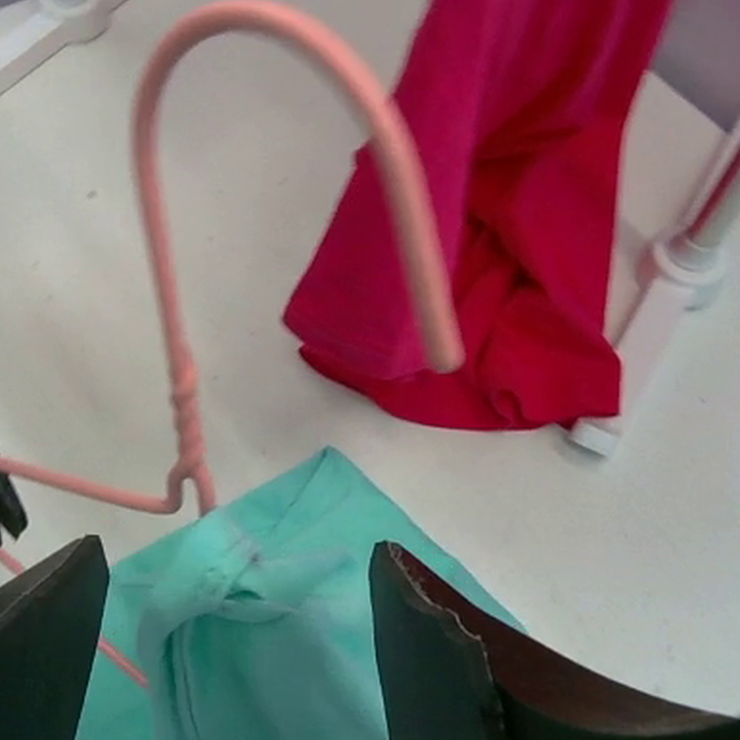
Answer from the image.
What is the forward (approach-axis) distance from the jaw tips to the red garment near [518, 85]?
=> The approach depth from the fingertips to the red garment near [518, 85] is about 37.2 cm.
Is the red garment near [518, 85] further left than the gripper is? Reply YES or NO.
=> NO
